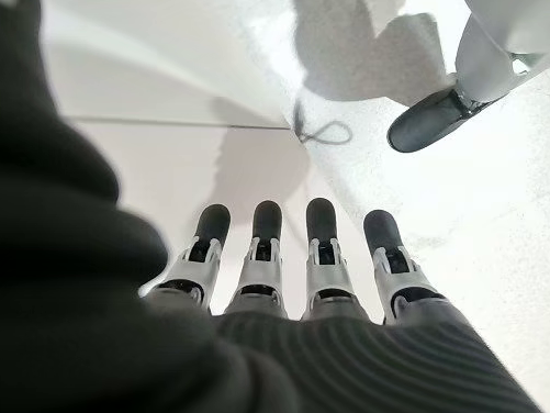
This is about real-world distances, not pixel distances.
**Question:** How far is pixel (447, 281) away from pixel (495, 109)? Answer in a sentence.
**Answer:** A straight line from pixel (447, 281) to pixel (495, 109) would be 273mm long.

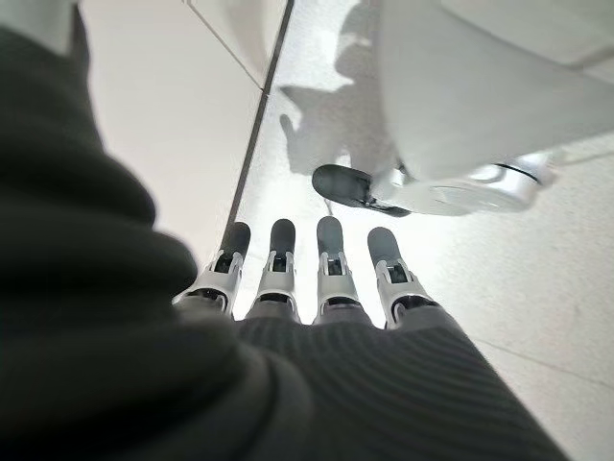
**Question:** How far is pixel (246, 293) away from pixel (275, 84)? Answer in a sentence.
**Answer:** A straight line from pixel (246, 293) to pixel (275, 84) would be 396mm long.

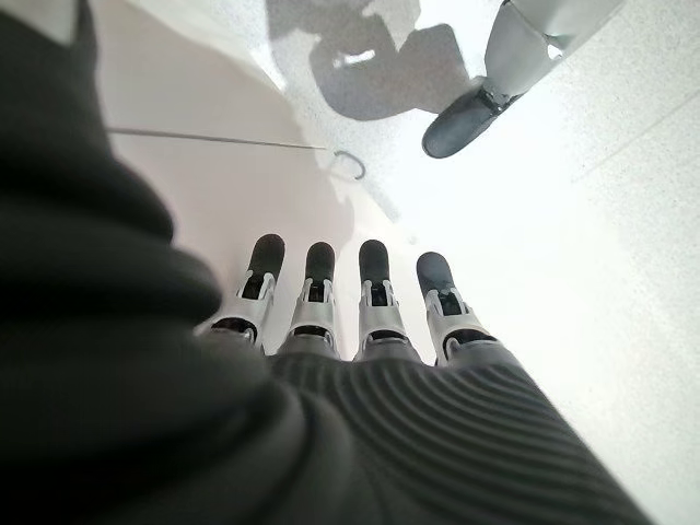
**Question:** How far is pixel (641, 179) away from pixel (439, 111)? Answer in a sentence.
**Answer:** A straight line from pixel (641, 179) to pixel (439, 111) would be 317mm long.

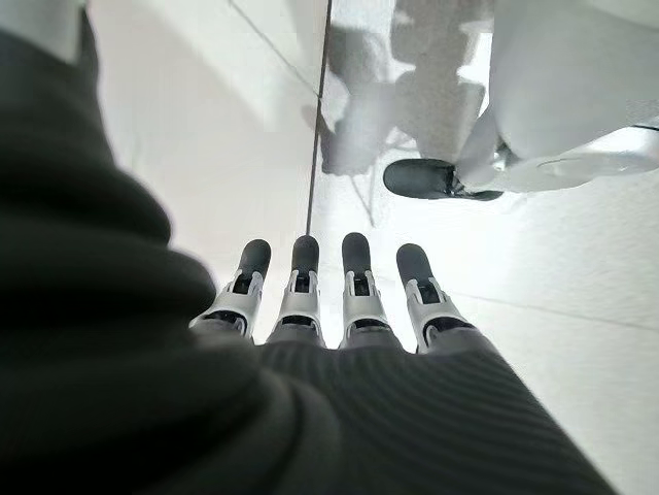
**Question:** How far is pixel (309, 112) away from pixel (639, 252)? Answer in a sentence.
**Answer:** A straight line from pixel (309, 112) to pixel (639, 252) would be 528mm long.

